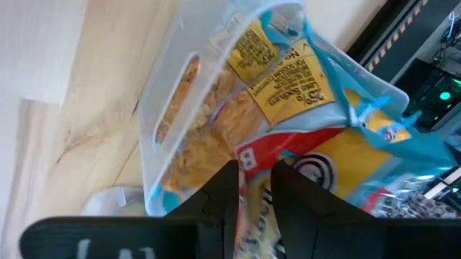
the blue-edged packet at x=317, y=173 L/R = right
